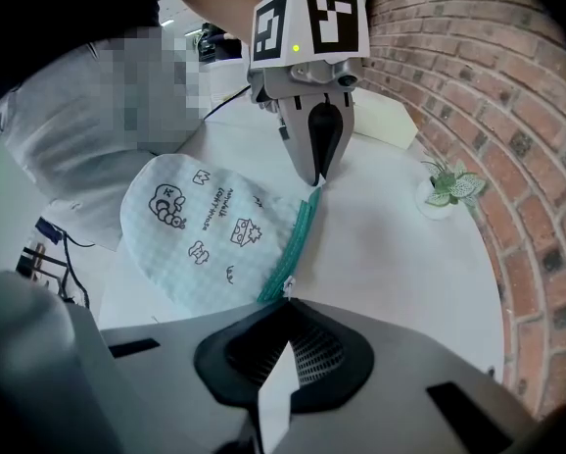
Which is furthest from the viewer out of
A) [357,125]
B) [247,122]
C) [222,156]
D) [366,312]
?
[247,122]

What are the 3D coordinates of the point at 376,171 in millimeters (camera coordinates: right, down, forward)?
(153, -92, 209)

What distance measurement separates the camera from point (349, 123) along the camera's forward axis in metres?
0.144

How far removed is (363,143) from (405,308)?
29.2cm

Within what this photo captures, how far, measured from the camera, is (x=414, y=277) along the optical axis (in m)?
0.124

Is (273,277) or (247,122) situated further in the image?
(247,122)

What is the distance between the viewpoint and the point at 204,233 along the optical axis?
12.1 centimetres

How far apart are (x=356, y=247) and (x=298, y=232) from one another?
66 mm

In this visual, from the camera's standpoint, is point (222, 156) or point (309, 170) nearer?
point (309, 170)

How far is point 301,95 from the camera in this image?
110mm

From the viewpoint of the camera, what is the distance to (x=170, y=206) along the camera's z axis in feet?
0.394

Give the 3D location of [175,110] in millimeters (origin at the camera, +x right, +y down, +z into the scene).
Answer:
(-215, -230, 211)

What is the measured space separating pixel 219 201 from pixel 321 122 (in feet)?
0.482

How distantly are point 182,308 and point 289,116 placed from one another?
200 millimetres

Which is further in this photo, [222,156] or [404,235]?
[222,156]

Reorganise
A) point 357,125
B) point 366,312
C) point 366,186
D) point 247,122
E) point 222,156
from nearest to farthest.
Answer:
point 366,312 < point 366,186 < point 222,156 < point 357,125 < point 247,122

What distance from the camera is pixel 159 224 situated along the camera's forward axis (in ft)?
0.366

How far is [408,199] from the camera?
180 millimetres

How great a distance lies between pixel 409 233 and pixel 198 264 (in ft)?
0.767

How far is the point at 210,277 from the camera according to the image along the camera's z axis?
0.401ft

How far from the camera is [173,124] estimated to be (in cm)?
22.1

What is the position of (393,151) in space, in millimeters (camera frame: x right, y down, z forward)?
(231, -159, 247)

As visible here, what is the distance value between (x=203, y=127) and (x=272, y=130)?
18.5 cm
